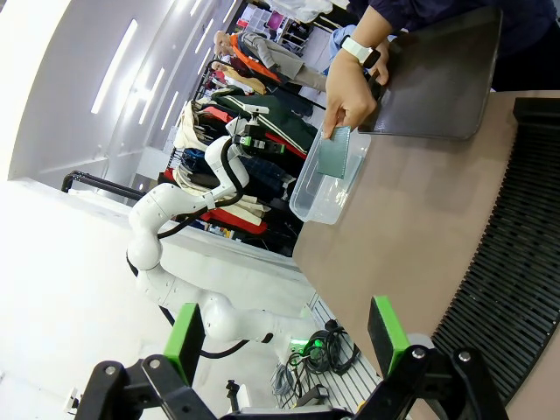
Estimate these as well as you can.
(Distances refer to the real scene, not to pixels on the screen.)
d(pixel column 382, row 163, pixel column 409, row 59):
28.2 centimeters
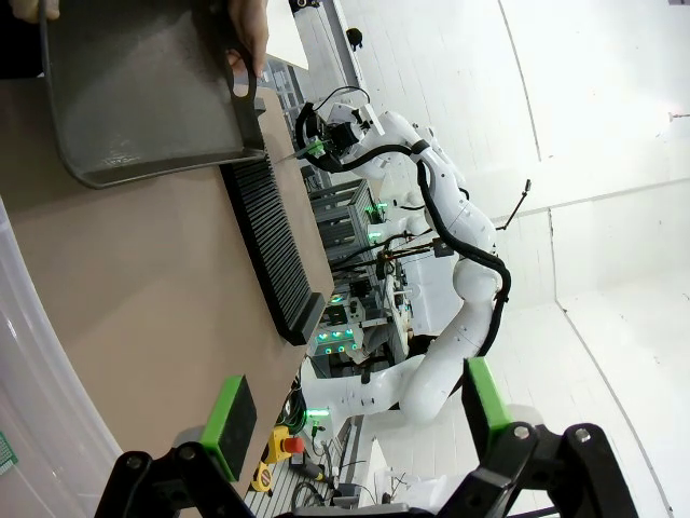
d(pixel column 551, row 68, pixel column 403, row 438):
421.8 centimeters
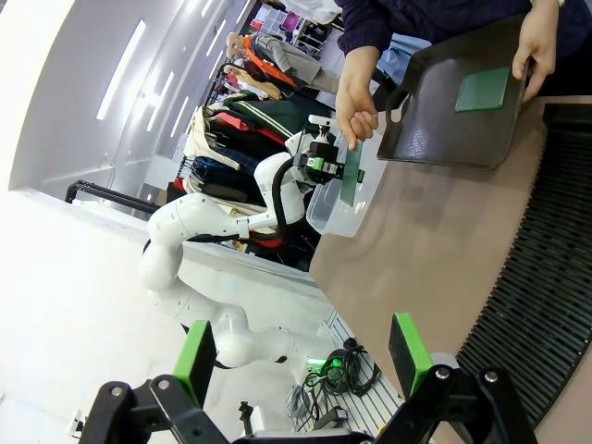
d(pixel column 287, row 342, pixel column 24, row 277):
194.5 centimeters
